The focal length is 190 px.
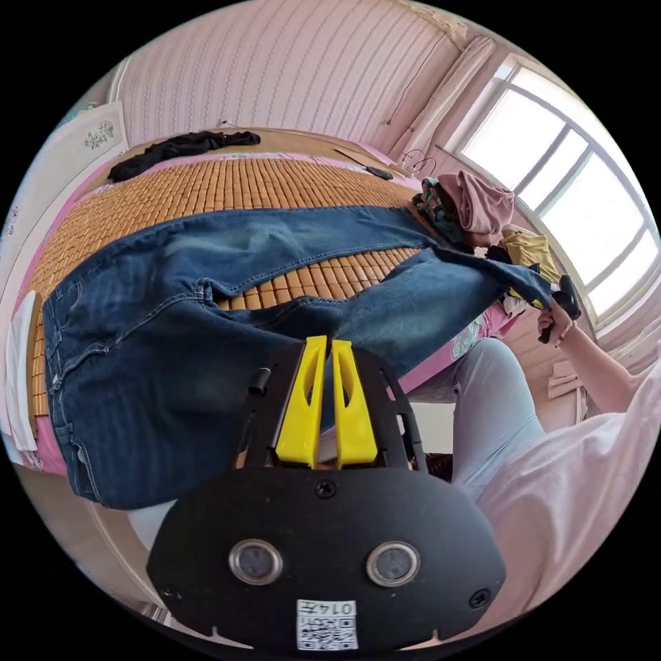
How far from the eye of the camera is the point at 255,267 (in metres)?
0.343

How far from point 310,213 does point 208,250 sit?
31.7 centimetres

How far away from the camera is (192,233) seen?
1.047 ft

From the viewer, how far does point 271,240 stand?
1.265ft

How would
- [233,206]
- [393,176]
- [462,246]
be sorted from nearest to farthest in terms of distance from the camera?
[233,206], [462,246], [393,176]

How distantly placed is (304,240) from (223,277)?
0.692ft

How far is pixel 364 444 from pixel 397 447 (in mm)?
12

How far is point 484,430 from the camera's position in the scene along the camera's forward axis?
0.303 m

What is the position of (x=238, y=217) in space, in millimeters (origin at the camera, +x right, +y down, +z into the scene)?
(-228, -290, 389)

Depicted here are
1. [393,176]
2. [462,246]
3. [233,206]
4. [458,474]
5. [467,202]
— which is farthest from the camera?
[393,176]

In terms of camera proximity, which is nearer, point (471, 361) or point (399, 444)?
point (399, 444)

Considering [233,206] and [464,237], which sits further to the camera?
[464,237]

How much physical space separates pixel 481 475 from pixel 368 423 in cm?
37.6

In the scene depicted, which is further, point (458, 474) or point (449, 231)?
point (449, 231)

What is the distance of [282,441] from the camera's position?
0.212ft

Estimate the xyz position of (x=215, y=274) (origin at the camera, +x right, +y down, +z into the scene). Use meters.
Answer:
(-0.210, -0.113, 0.304)

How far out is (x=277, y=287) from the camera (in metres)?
0.348

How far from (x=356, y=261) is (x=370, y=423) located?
0.444 metres

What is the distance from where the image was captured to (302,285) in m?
0.370

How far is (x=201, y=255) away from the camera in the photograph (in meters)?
0.298

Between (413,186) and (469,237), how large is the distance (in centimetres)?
78.2

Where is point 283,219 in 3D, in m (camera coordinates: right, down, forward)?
(-0.126, -0.302, 0.440)

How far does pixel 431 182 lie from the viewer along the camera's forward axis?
0.685m
